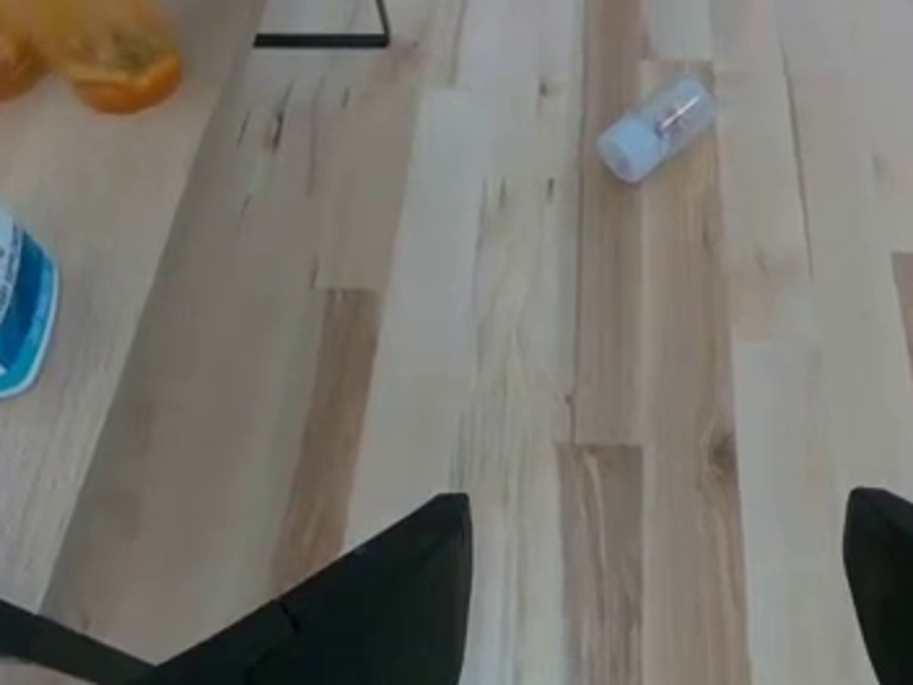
For the small white bottle at 657,128, give the up-or-down offset from the gripper's boresight in the wrist image. Measure in centimetres. Leave out the unit. Positive means down.
-3.1
How far is it, along the gripper's heading, from the fingertips to the small white bottle at 657,128 in centimetres? Leave out the unit.
38.4
